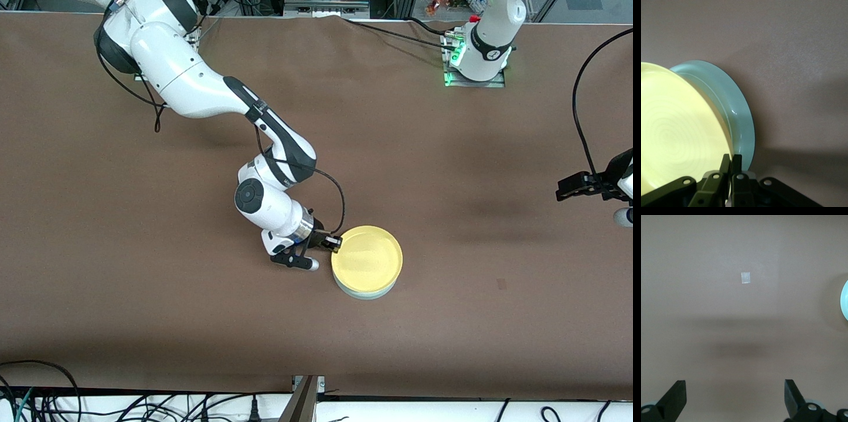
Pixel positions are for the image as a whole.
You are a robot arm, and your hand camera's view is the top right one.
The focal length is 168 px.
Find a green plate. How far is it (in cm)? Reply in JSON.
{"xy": [735, 116], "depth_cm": 20.0}
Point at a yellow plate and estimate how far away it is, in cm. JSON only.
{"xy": [662, 133], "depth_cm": 21.4}
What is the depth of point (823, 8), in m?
0.14
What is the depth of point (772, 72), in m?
0.17
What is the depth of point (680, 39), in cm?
23.5
